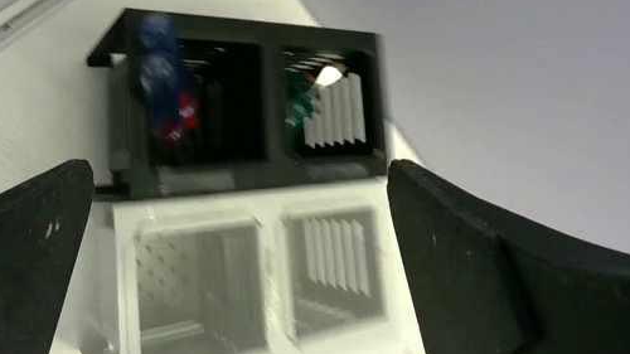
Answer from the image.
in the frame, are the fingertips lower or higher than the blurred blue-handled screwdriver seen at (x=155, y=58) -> lower
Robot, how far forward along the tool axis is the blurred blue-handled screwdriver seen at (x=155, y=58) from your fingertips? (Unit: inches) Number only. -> 4.1
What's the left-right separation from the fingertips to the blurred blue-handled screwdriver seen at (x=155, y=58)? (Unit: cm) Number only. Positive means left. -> 4.8
